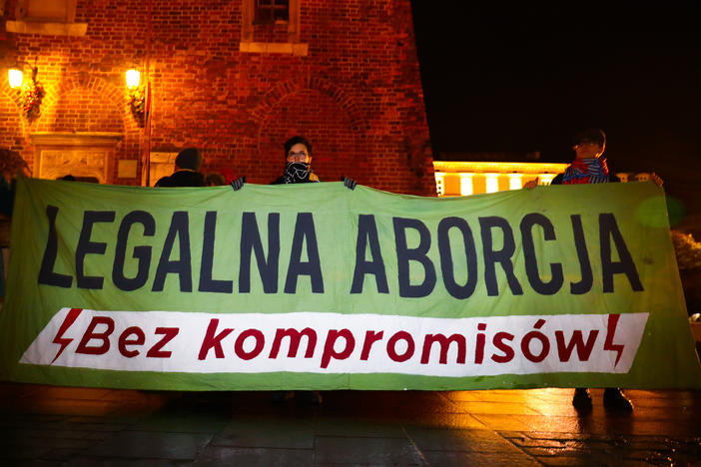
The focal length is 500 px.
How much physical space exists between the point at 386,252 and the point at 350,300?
1.46ft

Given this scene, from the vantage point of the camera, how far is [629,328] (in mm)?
3512

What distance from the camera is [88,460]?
232cm

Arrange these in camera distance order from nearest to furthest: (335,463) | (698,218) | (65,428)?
(335,463)
(65,428)
(698,218)

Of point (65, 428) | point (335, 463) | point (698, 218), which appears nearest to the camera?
point (335, 463)

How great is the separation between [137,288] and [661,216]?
3.83 metres

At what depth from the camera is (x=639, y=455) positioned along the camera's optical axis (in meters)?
2.57

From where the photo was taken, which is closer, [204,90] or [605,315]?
[605,315]

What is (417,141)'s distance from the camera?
28.8ft

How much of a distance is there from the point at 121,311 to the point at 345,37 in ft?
22.7

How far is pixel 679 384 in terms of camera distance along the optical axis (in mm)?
3408

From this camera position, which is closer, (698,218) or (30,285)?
(30,285)

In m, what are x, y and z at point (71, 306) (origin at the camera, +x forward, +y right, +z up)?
(3.42, -1.90, -0.50)

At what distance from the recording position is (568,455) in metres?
2.54

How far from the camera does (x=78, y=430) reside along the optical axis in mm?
2797

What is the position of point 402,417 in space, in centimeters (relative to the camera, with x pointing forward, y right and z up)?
(335, 35, -123)

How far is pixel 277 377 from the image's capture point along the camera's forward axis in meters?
3.29

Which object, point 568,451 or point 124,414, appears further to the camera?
point 124,414

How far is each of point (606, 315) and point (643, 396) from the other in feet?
4.18

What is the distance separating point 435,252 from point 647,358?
5.27 ft

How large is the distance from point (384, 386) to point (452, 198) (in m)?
1.44

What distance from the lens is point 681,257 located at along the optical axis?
26.4 m

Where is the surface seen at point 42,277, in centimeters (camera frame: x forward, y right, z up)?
(348, -213, -31)
